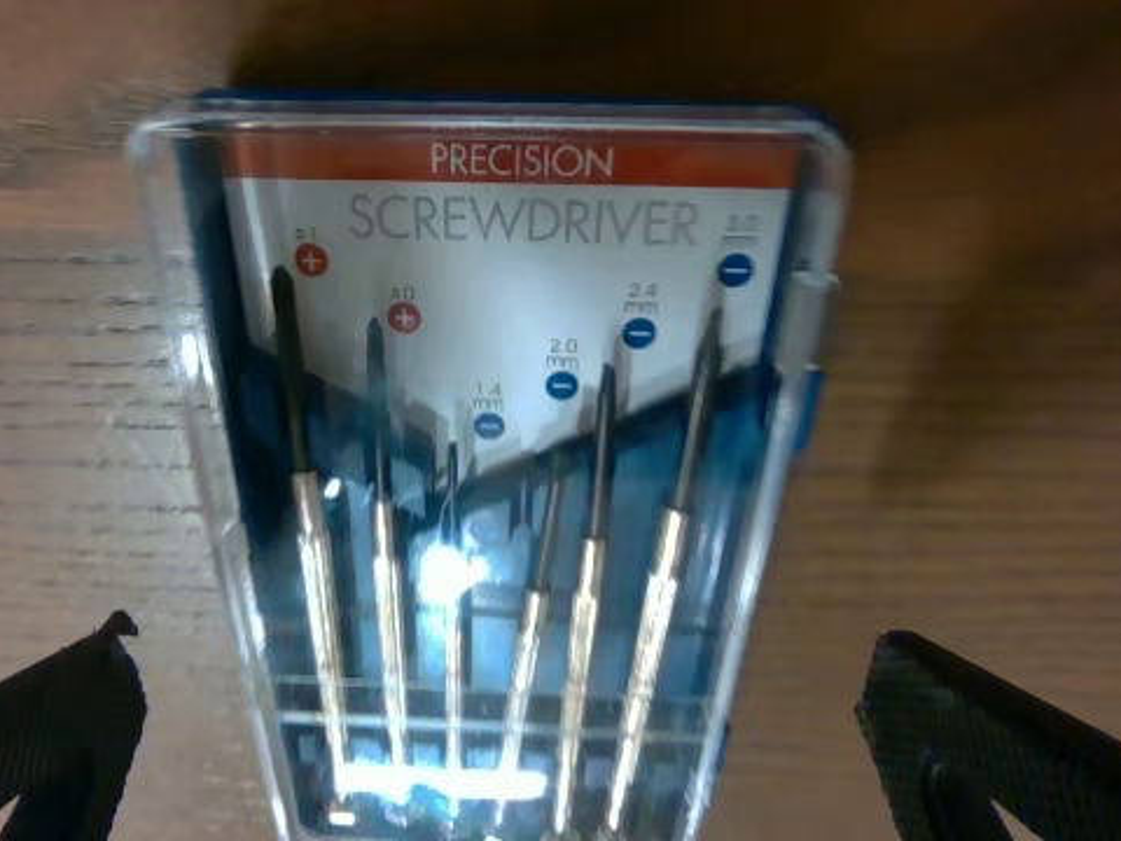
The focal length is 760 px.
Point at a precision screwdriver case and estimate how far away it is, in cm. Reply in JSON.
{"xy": [498, 290], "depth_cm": 9.2}
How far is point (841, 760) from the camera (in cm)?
13.7
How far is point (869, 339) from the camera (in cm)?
9.6
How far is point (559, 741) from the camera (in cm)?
12.7
